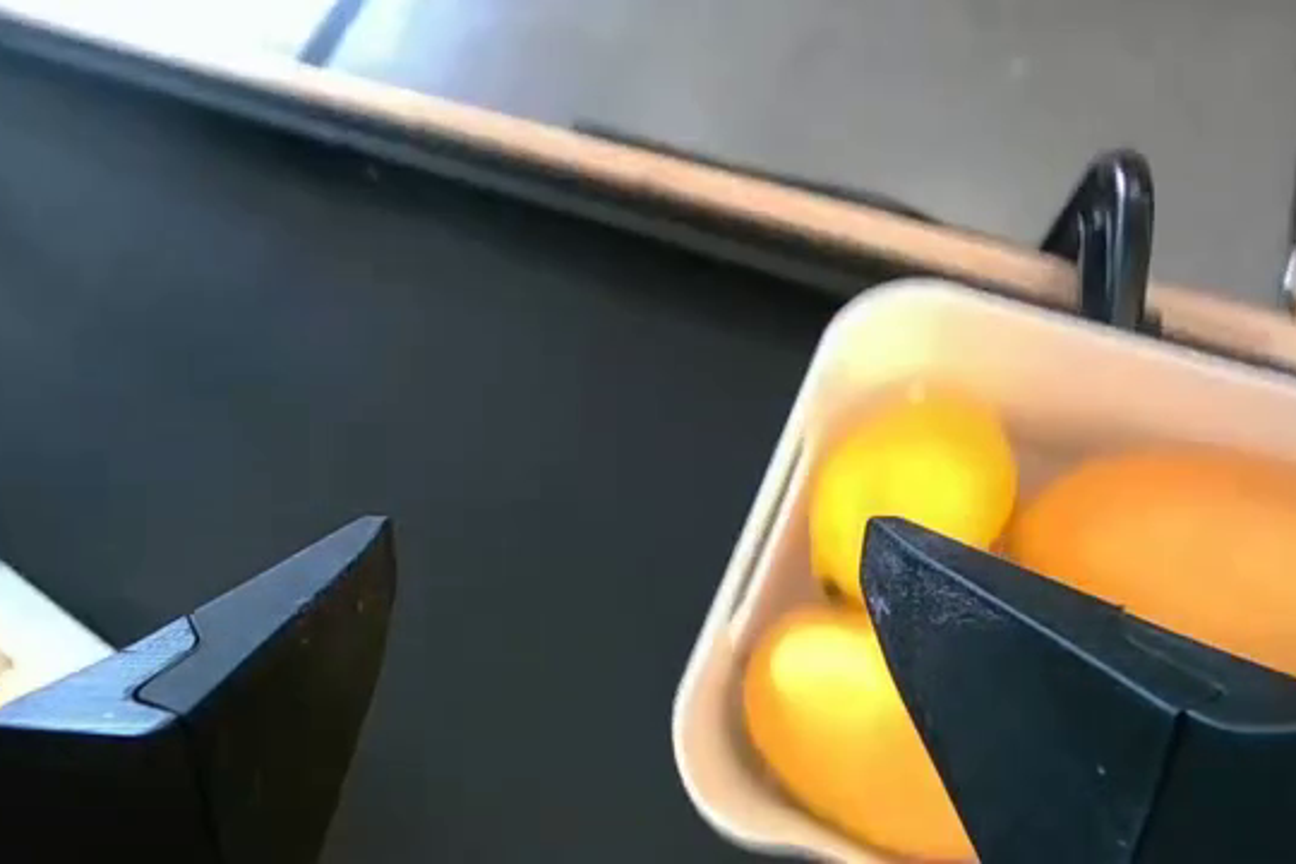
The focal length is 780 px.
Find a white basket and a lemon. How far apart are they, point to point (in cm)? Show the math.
White basket: pixel (1093, 387), depth ≈ 20.2 cm
Lemon: pixel (918, 466), depth ≈ 20.6 cm
Difference across the image ≈ 4.9 cm
Depth difference = 20.6 − 20.2 = 0.4 cm
Total distance = √(difference across the image² + depth difference²) = √(4.9² + 0.4²) = 4.9 cm
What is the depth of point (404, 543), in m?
0.310
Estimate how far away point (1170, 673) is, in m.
0.064
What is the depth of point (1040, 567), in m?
0.207
